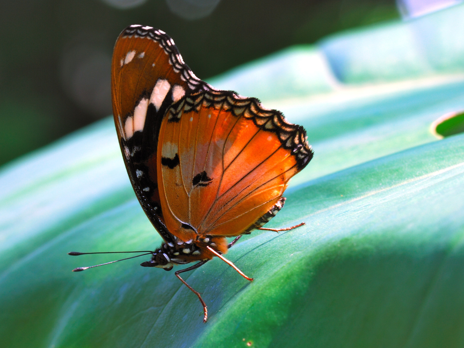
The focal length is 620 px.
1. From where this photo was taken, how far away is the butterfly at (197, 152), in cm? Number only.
11.3
